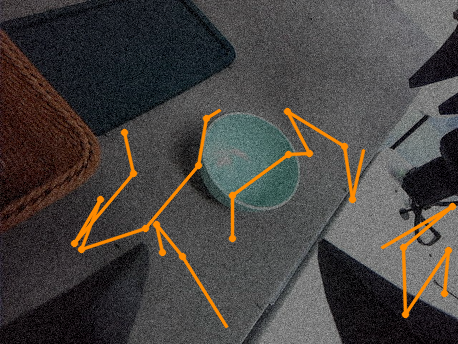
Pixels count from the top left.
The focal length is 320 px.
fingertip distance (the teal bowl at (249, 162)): 30 centimeters.
